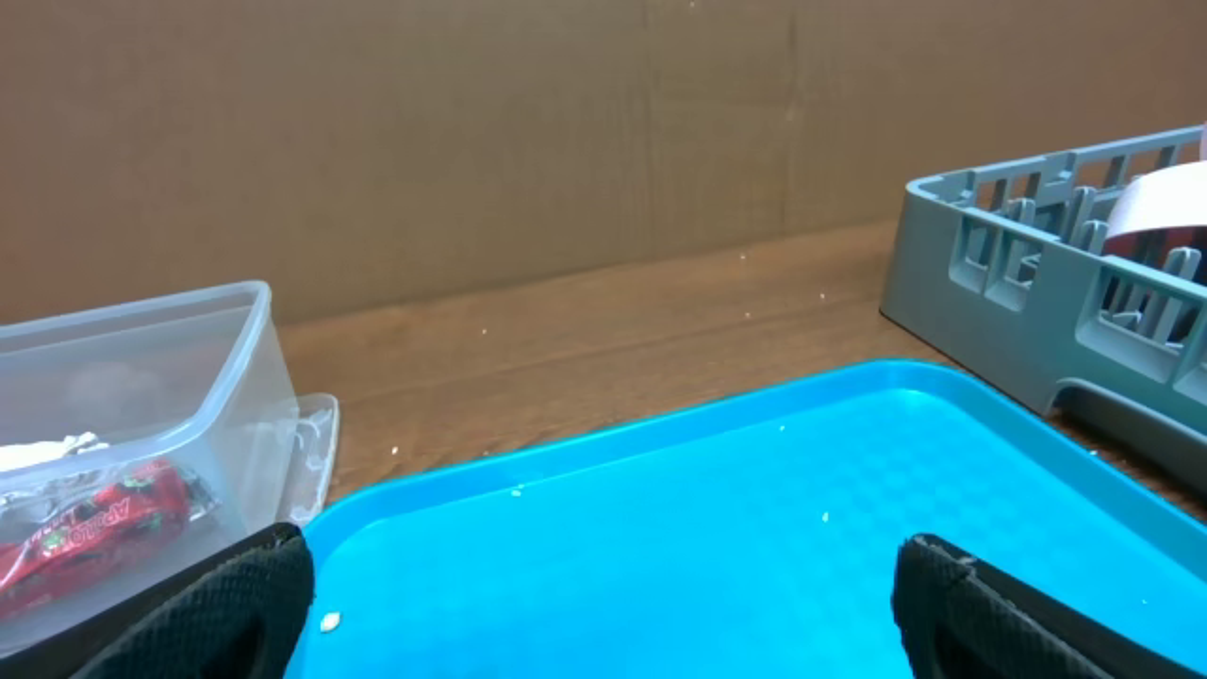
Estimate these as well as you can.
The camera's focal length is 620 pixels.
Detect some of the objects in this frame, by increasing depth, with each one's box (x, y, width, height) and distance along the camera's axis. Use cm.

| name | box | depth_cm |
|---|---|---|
| red shiny package | [0, 458, 211, 161] | 28.6 |
| clear plastic container | [0, 283, 298, 371] | 29.0 |
| blue plastic tray | [290, 360, 917, 319] | 30.8 |
| gray plastic basket | [883, 126, 324, 366] | 38.5 |

